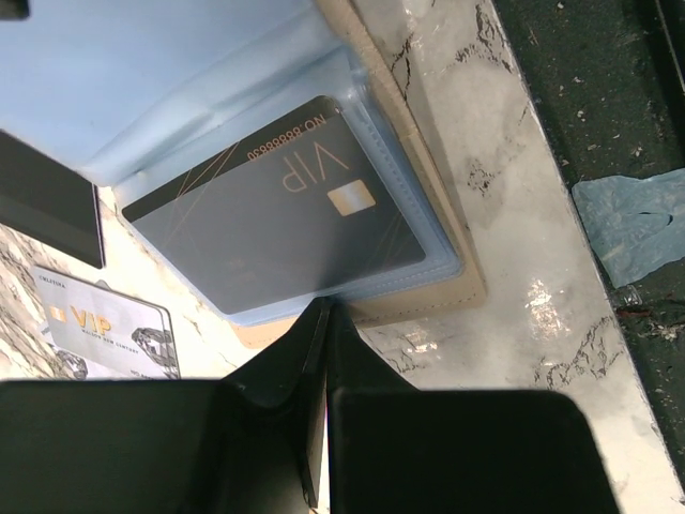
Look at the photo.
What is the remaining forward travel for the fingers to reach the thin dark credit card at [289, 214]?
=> I'd say 0.009 meters.
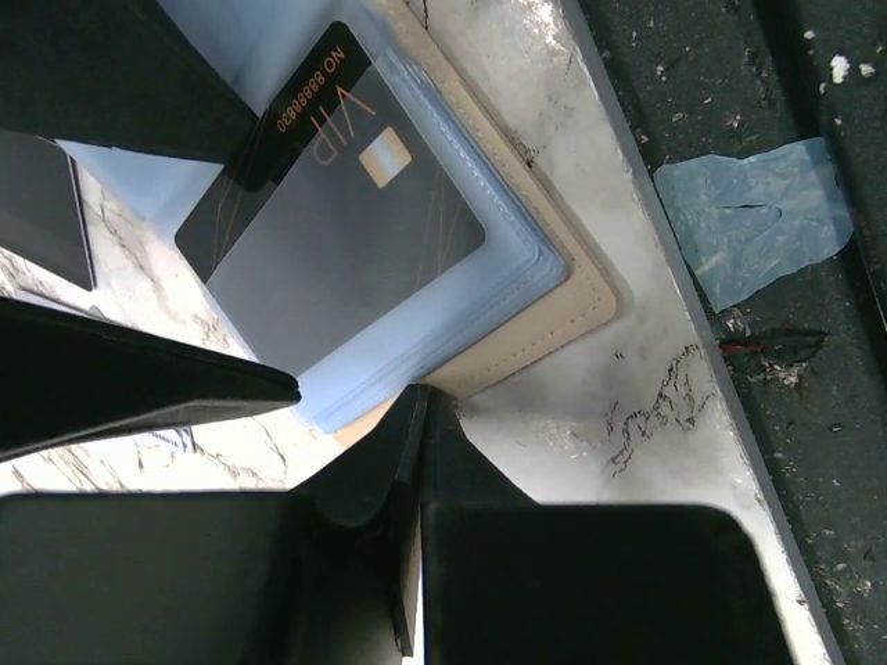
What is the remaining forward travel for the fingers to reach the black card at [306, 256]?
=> I'd say 0.021 meters.
